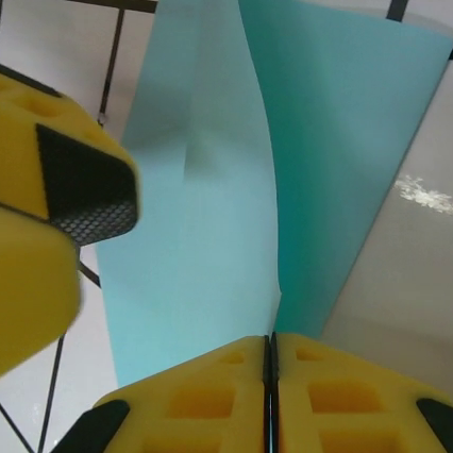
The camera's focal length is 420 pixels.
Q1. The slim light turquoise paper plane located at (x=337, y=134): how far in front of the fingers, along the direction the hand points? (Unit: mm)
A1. roughly 28 millimetres

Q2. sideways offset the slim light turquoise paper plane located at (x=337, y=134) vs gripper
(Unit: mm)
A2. right: 16 millimetres

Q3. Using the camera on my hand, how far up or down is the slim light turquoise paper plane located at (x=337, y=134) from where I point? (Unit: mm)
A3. up: 42 millimetres

